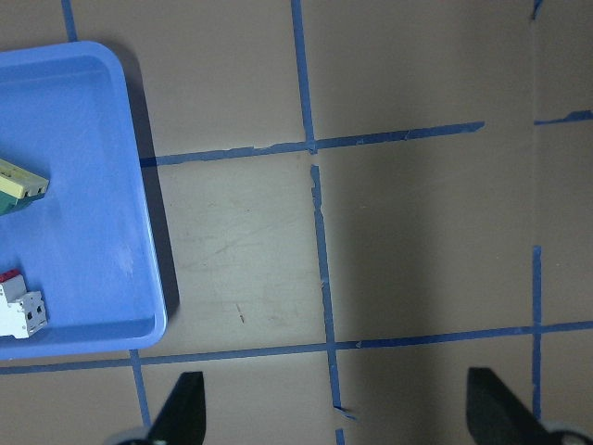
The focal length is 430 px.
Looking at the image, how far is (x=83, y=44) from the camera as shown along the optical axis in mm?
423

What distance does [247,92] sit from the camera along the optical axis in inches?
18.01

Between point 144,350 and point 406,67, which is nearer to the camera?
point 406,67

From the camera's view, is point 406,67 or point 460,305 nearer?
point 406,67

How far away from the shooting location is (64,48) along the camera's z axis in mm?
425

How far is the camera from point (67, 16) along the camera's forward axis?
0.447 meters

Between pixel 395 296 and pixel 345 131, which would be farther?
pixel 395 296

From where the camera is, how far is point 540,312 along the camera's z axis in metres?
0.497

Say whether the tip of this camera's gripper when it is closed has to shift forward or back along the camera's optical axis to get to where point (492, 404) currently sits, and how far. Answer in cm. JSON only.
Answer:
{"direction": "back", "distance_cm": 3.6}

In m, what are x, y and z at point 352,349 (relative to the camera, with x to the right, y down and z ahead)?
(0.064, 0.149, 0.514)

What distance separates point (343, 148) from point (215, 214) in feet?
0.526

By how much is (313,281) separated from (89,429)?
350mm

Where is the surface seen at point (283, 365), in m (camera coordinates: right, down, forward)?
(-0.018, 0.172, 0.521)

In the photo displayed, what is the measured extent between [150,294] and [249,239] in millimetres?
135

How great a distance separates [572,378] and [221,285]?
43.3 cm

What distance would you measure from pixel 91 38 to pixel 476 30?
1.313 feet

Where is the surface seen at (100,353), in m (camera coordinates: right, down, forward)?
(-0.243, 0.158, 0.525)

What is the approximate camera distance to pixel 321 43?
445 mm

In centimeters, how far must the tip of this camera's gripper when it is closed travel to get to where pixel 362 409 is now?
41.3

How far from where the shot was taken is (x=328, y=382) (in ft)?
1.718

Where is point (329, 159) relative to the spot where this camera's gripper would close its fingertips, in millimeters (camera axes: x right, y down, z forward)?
(21, -128, 309)

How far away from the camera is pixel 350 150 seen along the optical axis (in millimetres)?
467

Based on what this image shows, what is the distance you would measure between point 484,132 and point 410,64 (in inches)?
4.18

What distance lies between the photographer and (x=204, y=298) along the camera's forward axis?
1.664ft

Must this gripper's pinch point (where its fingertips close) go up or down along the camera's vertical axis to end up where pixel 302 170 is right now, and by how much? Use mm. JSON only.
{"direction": "up", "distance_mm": 117}
